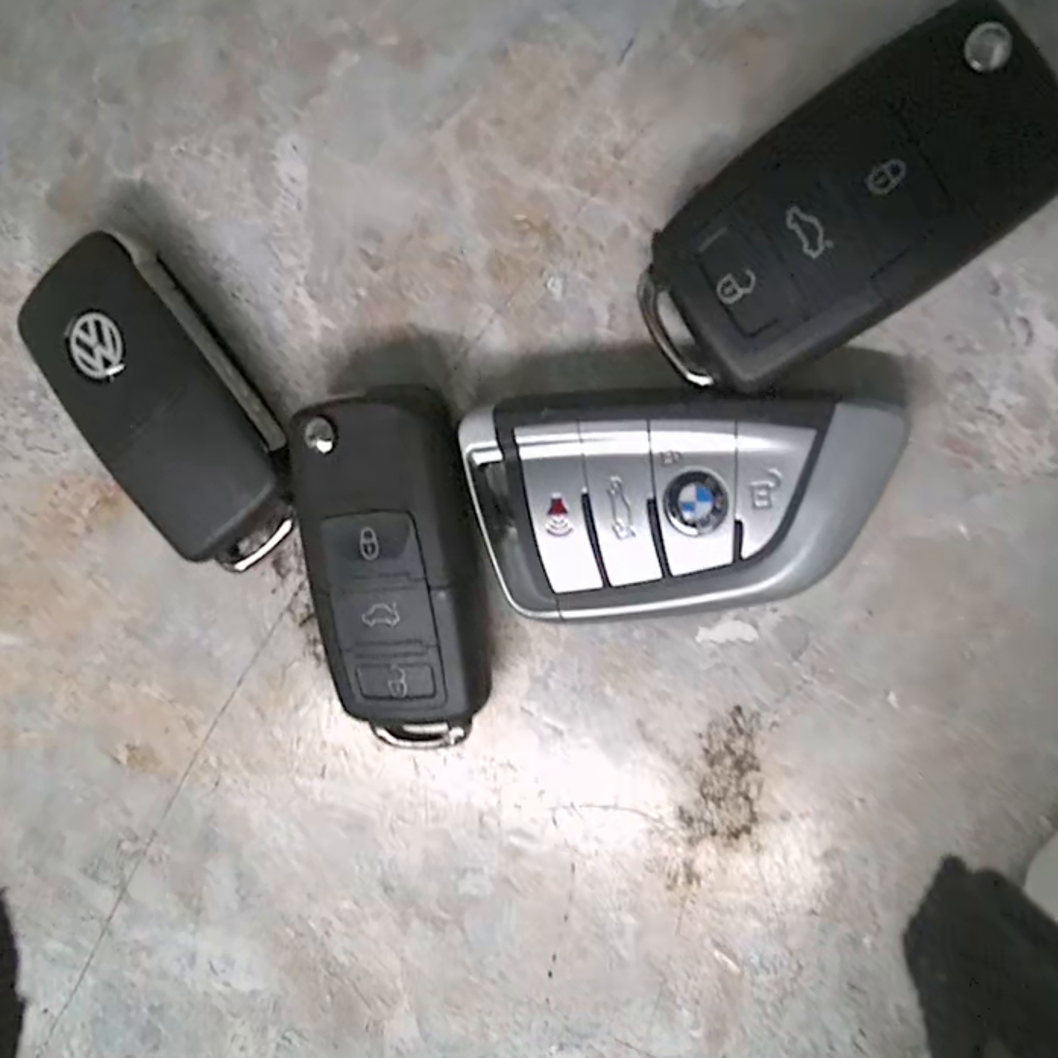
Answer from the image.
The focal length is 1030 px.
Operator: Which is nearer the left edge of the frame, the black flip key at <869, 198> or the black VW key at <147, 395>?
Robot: The black VW key
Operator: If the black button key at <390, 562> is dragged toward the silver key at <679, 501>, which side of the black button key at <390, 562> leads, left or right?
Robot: Right
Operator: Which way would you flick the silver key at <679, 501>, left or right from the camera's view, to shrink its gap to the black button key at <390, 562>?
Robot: Left
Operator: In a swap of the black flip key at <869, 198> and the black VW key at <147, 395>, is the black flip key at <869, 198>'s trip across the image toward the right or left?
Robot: Left
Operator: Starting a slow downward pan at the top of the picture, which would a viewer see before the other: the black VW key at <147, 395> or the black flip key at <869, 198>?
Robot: The black flip key
